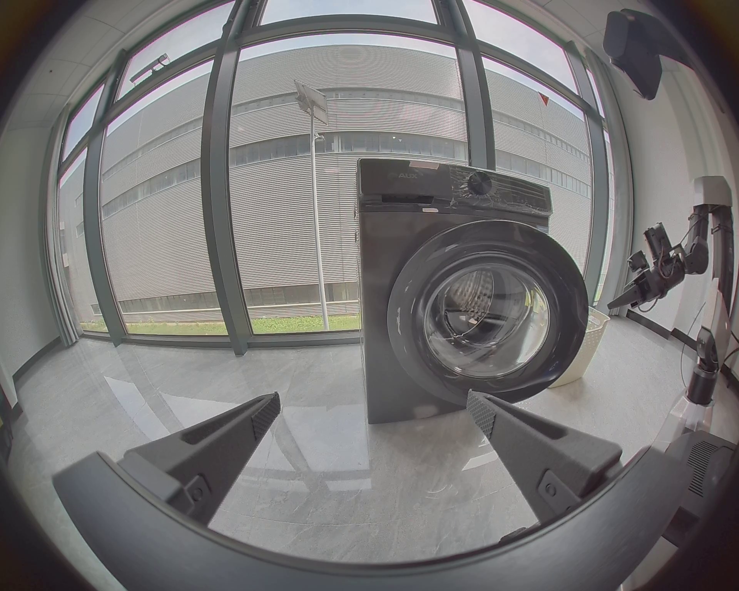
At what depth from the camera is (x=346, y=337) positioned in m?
1.207

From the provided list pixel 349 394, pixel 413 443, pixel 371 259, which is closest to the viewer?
pixel 371 259

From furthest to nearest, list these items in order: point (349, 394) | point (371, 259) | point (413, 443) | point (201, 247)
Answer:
point (201, 247) > point (349, 394) > point (413, 443) > point (371, 259)

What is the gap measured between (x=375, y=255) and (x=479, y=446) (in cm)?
72.1

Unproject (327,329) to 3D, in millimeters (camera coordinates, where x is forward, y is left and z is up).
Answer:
(1250, 260, -217)

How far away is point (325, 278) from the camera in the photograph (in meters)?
1.150

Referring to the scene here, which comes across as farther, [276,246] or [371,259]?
[276,246]

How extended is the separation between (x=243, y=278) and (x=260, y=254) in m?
0.196

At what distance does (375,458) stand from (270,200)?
4.152 ft

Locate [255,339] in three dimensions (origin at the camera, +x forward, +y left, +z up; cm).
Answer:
(116.6, 72.3, -28.3)

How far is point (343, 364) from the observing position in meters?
1.023

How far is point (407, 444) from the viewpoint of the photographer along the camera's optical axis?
583 mm

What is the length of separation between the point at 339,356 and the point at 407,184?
943 mm

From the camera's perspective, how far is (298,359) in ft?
3.479

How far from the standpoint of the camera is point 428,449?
21.92 inches

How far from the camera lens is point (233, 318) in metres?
1.010

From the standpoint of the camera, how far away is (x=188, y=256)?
39.32 inches

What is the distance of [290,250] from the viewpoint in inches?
42.30

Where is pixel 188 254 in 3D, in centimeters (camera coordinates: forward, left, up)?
(99.5, 114.2, 26.1)

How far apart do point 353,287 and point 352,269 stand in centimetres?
11.2

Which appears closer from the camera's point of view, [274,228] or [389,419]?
[389,419]

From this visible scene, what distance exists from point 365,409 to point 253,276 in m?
0.959

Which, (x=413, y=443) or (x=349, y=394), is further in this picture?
(x=349, y=394)
